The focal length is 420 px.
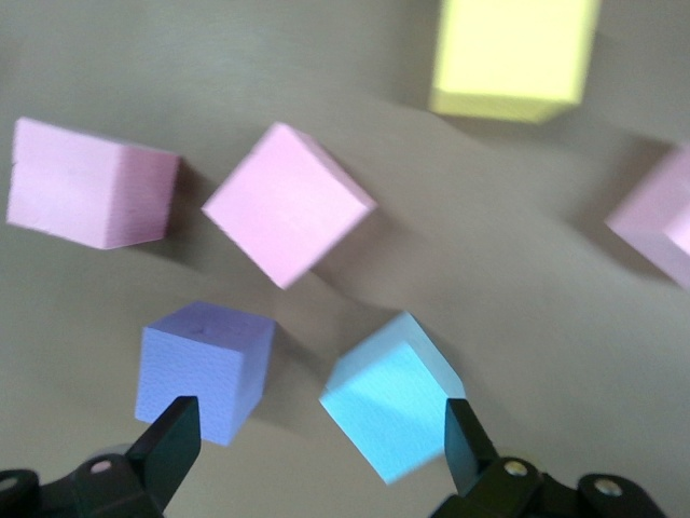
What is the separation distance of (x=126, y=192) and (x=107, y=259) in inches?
3.45

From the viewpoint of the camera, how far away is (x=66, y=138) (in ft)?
0.743

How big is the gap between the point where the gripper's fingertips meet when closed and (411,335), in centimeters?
8.9

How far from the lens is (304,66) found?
0.853ft

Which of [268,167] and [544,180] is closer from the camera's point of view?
[268,167]

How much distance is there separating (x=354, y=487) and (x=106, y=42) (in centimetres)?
35.3

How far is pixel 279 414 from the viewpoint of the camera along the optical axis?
30.1 centimetres

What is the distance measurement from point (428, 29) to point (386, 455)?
0.245 m

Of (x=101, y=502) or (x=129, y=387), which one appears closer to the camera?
(x=101, y=502)

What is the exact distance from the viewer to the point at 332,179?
0.685ft

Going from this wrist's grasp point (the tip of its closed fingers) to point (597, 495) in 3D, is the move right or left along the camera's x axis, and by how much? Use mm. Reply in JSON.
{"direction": "right", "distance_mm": 67}

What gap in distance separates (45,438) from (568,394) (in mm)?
398

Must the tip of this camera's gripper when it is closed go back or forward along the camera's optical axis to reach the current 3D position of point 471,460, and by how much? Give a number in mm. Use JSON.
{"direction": "back", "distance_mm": 46}

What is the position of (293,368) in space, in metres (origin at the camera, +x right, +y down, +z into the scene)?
(-0.038, 0.074, 0.294)

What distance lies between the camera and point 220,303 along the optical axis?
294 mm

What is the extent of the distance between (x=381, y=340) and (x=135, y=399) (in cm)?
20.3

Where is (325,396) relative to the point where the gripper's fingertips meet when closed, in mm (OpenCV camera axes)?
(-2, 11, 65)

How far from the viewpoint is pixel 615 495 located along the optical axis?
0.304 ft

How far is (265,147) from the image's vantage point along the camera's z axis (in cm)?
21.1

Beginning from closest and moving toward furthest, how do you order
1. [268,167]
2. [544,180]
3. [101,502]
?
[101,502] → [268,167] → [544,180]

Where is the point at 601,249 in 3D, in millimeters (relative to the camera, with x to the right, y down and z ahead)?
(153, -8, 251)

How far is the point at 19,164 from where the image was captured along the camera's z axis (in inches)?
9.15

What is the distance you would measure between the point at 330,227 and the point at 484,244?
10.6 cm

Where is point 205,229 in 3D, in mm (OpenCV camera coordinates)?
(-98, -23, 287)

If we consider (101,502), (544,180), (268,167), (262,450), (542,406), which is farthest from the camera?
(262,450)

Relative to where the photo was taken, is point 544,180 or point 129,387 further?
point 129,387

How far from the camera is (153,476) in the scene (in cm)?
11.6
